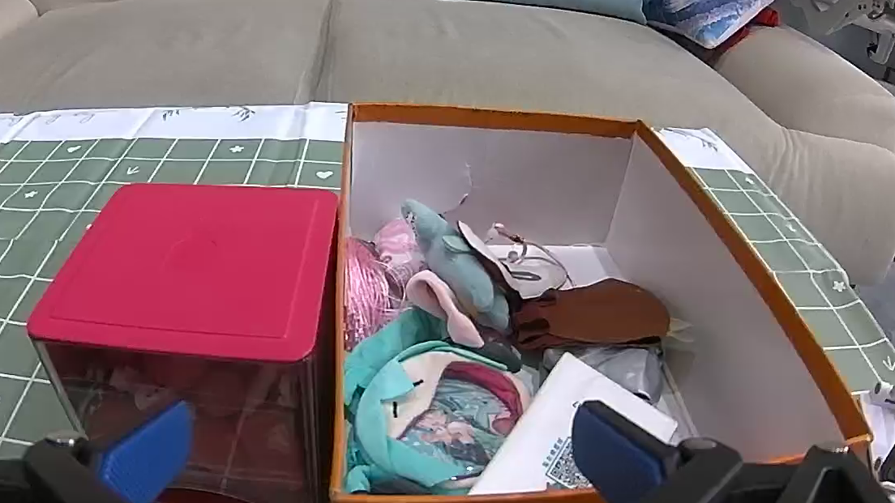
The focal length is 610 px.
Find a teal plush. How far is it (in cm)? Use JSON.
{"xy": [434, 404], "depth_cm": 30.3}
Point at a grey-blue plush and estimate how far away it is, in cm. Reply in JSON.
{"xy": [455, 258], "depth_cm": 33.7}
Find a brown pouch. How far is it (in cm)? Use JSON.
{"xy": [605, 311], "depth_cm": 34.8}
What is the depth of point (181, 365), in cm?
20.6
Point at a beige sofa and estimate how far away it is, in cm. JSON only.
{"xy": [313, 40], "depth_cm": 88.0}
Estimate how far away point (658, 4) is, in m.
1.068
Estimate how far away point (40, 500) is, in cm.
7.4
